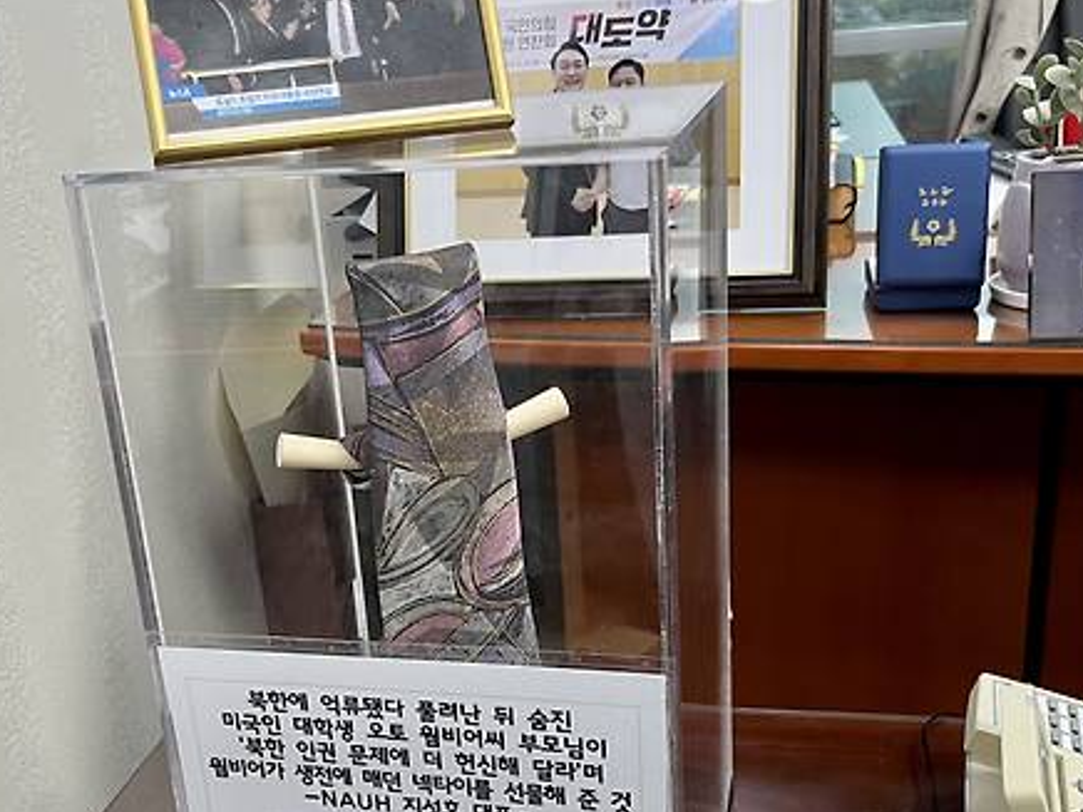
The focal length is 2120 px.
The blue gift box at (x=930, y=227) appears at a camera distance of 157 cm.
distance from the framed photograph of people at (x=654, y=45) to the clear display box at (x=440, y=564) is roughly 55 cm
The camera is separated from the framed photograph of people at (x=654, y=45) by 159 cm.
